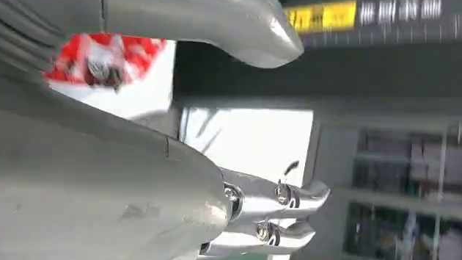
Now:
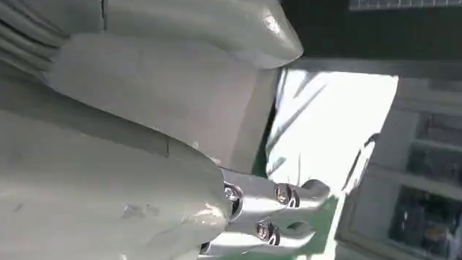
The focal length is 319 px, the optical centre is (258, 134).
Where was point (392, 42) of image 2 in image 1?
[271, 83]
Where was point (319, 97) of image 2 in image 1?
[221, 136]
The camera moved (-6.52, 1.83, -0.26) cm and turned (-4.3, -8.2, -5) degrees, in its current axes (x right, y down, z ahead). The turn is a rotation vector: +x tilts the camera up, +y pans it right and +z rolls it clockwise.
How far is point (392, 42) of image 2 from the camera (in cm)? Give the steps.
In image 1: (271, 83)
Lens distortion: small
With the camera's turn undone = (271, 83) rotated by (4.3, 8.2, 5) degrees = (323, 60)
Shift in x = 323 - 392 = -69 px
Pixels from centre = 323 - 258 = 65 px
Depth = (focal length * move right - pixels from centre * move ahead) / shift = (319 * (-6.52) - 65 * (-0.26)) / (-69) = (-2079.88 - (-16.9)) / (-69) = -2062.98 / (-69) = 29.9 cm
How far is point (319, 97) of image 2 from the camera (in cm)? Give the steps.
In image 1: (221, 136)
Lens distortion: small
With the camera's turn undone = (221, 136) rotated by (4.3, 8.2, 5) degrees = (268, 111)
Shift in x = 268 - 319 = -51 px
Pixels from centre = 268 - 258 = 10 px
Depth = (focal length * move right - pixels from centre * move ahead) / shift = (319 * (-6.52) - 10 * (-0.26)) / (-51) = (-2079.88 - (-2.6)) / (-51) = -2077.28 / (-51) = 40.7 cm
